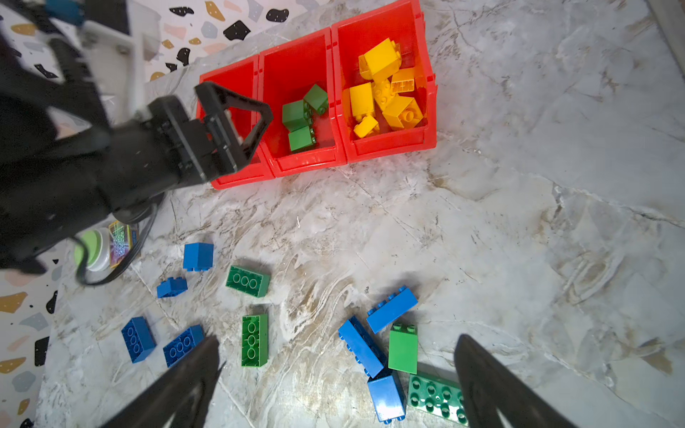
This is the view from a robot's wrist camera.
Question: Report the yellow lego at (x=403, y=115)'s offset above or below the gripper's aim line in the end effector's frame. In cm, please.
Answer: In the gripper's own frame, the vertical correction needed to align with the yellow lego at (x=403, y=115) is 5.1 centimetres up.

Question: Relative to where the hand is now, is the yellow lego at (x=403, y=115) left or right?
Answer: I'd say right.

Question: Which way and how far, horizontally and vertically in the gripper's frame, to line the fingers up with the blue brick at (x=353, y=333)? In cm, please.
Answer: The sideways and vertical offset from the gripper's axis to the blue brick at (x=353, y=333) is 2.2 centimetres to the right and 17.1 centimetres down.

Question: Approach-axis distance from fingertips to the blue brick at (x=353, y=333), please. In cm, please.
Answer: Something like 13.9 centimetres.

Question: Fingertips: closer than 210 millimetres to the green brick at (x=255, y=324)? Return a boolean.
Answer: false

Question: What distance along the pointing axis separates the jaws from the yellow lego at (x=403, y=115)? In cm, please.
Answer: Still 28.1 centimetres.

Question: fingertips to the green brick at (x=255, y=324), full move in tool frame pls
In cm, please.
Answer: Move the gripper 11.8 centimetres to the left, 21.1 centimetres down and 18.6 centimetres forward.

